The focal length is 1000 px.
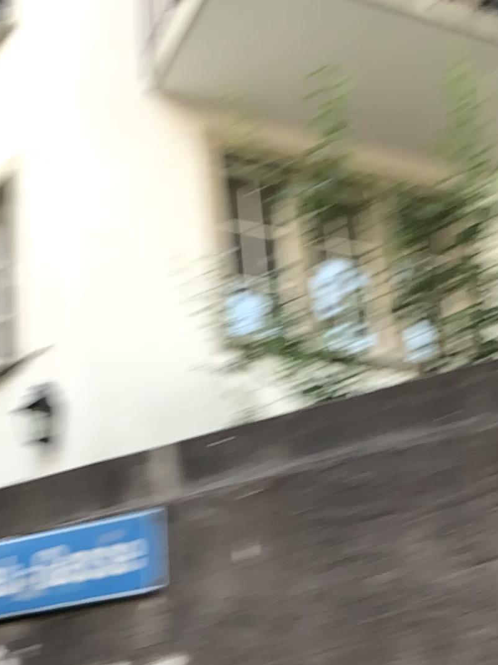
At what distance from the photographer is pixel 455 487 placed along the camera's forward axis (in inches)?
84.2

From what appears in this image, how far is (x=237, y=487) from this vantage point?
7.72 ft

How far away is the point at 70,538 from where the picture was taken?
8.09 ft

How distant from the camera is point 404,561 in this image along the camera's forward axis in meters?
2.12

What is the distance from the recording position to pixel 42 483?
8.57ft

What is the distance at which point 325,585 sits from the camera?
216 cm

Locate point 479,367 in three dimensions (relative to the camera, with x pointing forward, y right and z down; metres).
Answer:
(2.26, 0.52, 0.08)

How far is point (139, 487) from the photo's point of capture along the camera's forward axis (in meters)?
2.47

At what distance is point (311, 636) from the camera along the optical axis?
2.13 metres

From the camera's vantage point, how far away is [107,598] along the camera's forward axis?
7.74 ft
